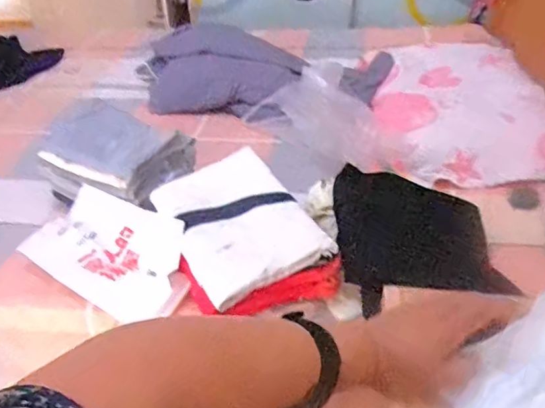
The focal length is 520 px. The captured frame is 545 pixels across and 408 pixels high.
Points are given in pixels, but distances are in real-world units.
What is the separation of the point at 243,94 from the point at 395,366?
1.09 metres

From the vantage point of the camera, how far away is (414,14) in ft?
6.83

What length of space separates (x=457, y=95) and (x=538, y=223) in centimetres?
45.5

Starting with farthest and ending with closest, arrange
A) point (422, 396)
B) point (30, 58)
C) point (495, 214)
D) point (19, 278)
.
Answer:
point (30, 58)
point (495, 214)
point (19, 278)
point (422, 396)

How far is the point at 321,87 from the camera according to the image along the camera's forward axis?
1.04 metres

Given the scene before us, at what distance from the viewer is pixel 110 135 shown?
0.98 meters

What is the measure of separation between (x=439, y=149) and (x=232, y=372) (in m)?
0.89

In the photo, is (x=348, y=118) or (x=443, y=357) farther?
(x=348, y=118)

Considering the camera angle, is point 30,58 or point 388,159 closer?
point 388,159

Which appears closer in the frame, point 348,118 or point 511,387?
point 511,387

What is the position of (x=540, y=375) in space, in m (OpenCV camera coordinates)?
(0.225, 0.145, 0.444)

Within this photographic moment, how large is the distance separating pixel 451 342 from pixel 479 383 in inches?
1.61

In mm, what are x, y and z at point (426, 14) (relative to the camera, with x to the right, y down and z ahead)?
(590, -733, 2081)

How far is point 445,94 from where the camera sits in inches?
52.84

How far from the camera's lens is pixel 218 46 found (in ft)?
4.89

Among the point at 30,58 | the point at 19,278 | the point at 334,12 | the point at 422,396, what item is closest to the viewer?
the point at 422,396

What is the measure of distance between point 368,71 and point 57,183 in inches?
34.66

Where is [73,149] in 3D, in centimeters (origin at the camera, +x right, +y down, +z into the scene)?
(-39.1, -10.6, 99.0)

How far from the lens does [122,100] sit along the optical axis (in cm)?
142.4

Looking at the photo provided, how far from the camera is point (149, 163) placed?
0.96 metres

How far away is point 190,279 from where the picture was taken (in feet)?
2.67

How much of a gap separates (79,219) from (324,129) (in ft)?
1.73

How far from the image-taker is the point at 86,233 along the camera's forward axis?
3.068 ft
